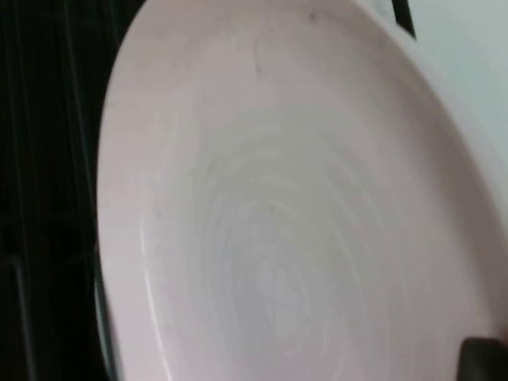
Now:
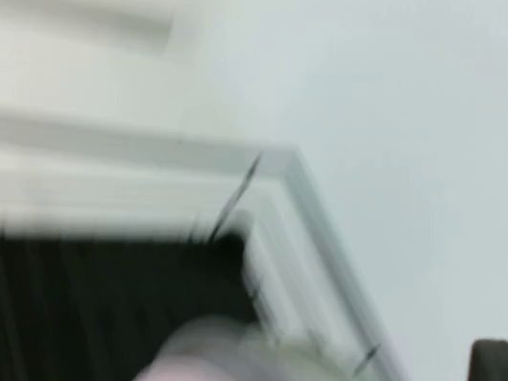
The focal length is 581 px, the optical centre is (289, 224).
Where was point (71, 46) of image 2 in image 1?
out of view
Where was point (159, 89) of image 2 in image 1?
out of view
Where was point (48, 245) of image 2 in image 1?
out of view
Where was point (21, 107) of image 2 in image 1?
out of view
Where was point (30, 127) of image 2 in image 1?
out of view
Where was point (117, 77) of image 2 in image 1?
out of view
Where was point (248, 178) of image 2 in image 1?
out of view
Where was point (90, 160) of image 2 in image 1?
out of view
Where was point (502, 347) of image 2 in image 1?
on the gripper
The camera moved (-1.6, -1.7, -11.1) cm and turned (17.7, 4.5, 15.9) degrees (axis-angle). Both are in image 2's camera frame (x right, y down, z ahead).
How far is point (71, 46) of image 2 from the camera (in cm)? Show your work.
Match in image 1: out of view, so can't triangulate
Depth ≈ 60.3 cm
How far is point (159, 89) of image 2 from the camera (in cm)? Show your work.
Match in image 1: out of view, so can't triangulate
Depth ≈ 64.0 cm
